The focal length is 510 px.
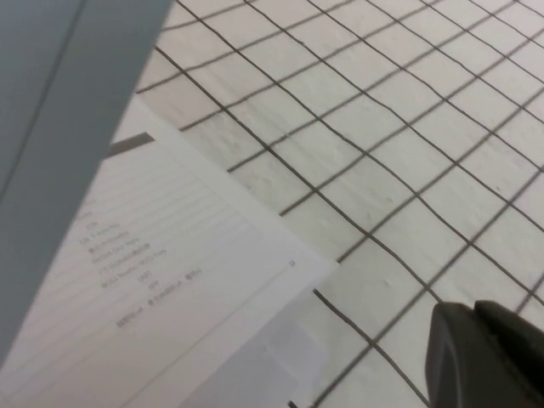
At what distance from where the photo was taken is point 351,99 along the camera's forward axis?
1.233 feet

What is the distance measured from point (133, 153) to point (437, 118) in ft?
0.73

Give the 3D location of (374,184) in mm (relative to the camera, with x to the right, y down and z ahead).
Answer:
(67, -17, 325)

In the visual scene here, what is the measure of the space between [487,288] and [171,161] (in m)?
0.19

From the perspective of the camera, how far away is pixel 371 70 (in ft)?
1.32

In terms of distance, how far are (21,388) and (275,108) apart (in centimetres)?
23.7

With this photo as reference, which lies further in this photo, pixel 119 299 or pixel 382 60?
pixel 382 60

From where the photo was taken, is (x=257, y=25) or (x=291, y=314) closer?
(x=291, y=314)

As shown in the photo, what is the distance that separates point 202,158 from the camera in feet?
0.98

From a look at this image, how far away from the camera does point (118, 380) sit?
0.19 meters

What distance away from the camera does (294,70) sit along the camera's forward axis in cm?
38.7

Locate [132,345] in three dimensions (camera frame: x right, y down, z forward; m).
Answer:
(-0.054, 0.053, 0.202)

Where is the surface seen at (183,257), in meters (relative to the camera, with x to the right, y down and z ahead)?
(-0.040, 0.022, 0.238)

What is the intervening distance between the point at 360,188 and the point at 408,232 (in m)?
0.04

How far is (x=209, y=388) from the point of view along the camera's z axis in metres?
0.21

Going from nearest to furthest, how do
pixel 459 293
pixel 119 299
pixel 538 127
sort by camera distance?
pixel 119 299
pixel 459 293
pixel 538 127

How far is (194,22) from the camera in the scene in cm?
40.5

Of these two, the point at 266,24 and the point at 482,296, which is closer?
the point at 482,296

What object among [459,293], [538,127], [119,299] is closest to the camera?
[119,299]

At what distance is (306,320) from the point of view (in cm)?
25.5

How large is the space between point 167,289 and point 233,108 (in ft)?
0.54

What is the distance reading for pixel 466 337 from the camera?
9.3cm

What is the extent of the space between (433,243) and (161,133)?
0.564ft
